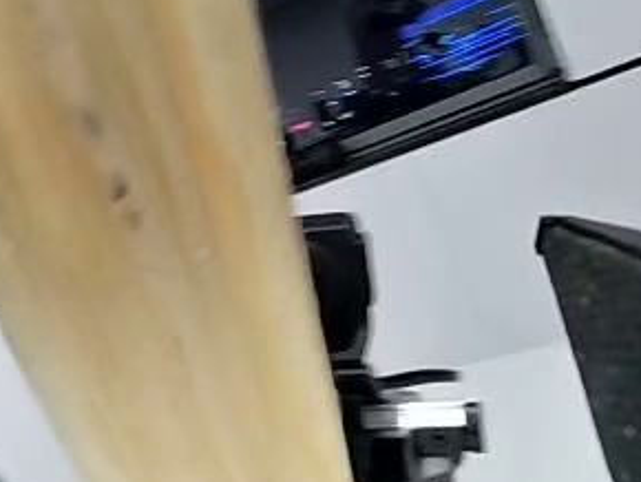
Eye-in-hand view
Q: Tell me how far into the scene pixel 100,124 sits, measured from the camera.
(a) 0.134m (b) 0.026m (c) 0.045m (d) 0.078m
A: (d)
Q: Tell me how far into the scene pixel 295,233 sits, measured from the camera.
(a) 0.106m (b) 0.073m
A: (a)
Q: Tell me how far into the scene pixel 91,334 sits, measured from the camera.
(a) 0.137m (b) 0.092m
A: (b)
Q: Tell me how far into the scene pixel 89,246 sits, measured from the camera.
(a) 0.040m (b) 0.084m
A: (b)
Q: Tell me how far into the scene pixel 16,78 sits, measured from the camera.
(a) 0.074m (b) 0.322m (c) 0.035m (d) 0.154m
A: (a)
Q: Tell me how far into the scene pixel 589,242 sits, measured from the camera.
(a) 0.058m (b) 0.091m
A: (b)
